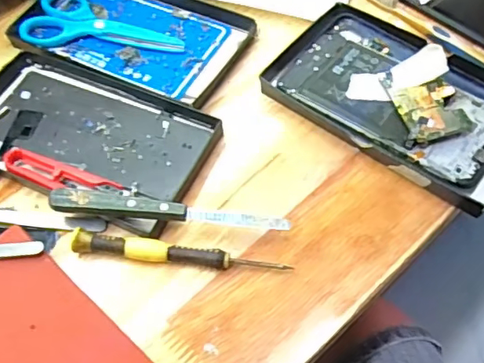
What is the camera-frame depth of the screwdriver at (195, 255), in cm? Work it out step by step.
Edges: (71, 241), (292, 269)
Physical size across the view ≈ 13.5 cm
Size in the image = √((292 - 71)² + (269 - 241)²) = 223 px
Focal length ≈ 530 px
Distance = focal length × physical size / size in the image = 530 × 13.5 / 223 = 32.1 cm
